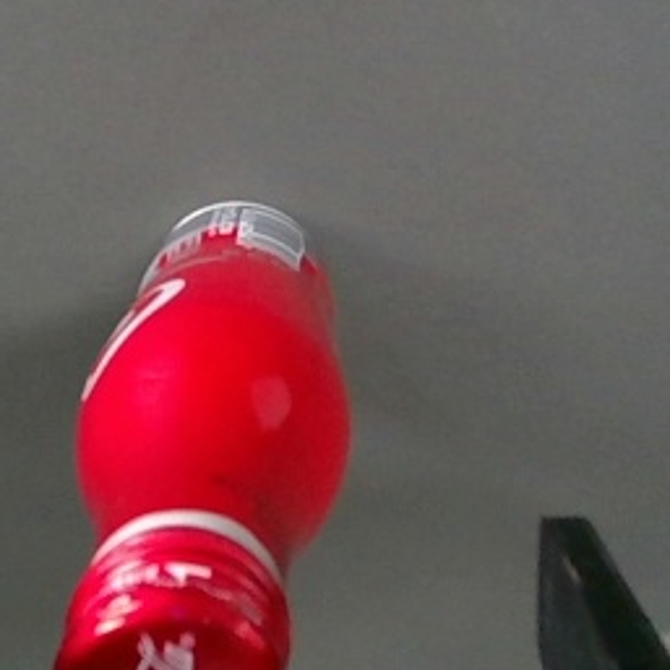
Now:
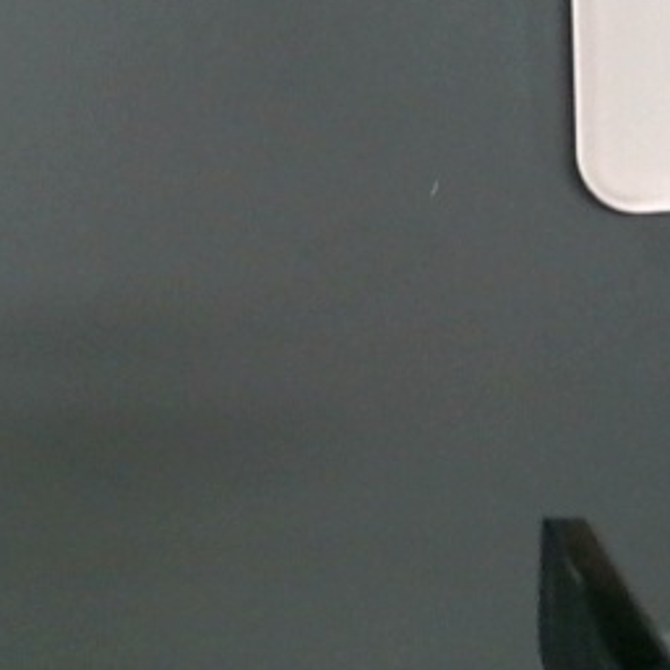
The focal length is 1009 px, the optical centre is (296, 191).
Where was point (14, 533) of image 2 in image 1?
out of view
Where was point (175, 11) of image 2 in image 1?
out of view
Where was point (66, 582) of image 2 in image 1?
out of view
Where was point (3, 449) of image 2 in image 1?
out of view
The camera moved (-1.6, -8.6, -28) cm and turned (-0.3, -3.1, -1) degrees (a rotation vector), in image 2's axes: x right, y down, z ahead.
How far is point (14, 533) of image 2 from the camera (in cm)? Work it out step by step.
In image 1: out of view, so can't triangulate
Depth ≈ 59.7 cm
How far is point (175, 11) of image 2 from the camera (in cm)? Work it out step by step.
In image 1: out of view, so can't triangulate
Depth ≈ 54.3 cm
